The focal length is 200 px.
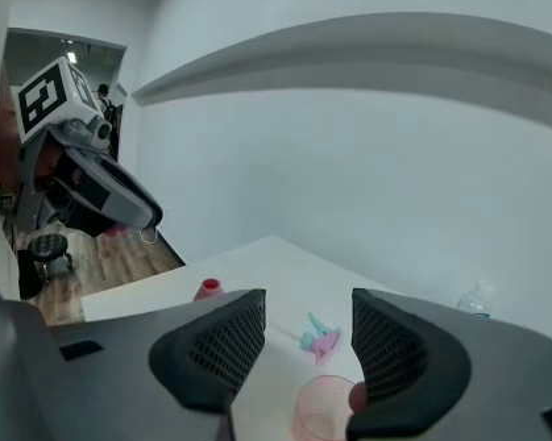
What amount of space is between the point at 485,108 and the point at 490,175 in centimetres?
17.6

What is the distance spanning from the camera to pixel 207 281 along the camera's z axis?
0.891 feet

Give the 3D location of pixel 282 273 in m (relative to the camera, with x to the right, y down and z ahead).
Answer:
(0.016, 0.147, 0.557)

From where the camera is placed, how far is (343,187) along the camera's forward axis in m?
0.601

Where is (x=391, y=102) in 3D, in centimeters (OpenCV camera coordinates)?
(32.4, -33.5, 44.6)

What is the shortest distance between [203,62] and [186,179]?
2.521 ft

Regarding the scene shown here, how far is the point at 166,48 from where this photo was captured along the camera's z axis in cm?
119.4

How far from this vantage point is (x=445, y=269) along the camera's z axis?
431 mm

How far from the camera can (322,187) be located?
0.653 m

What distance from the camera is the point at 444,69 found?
32.4 cm

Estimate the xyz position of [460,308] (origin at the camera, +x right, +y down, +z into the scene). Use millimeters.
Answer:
(329, 179, 268)

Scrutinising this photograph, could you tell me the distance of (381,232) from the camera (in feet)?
1.778

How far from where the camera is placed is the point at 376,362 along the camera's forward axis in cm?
7.1

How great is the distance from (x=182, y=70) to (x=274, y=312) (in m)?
1.476

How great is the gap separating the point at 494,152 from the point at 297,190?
627mm

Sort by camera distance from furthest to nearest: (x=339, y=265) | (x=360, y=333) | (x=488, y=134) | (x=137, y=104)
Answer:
(x=137, y=104)
(x=339, y=265)
(x=488, y=134)
(x=360, y=333)

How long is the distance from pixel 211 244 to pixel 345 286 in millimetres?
922

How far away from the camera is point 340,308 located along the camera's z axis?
44.2cm

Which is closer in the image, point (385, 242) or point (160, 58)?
point (385, 242)

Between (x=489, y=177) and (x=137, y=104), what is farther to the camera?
(x=137, y=104)

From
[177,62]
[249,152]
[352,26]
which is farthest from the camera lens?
[177,62]

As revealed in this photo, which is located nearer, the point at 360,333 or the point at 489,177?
the point at 360,333

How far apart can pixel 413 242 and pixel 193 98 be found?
1503mm
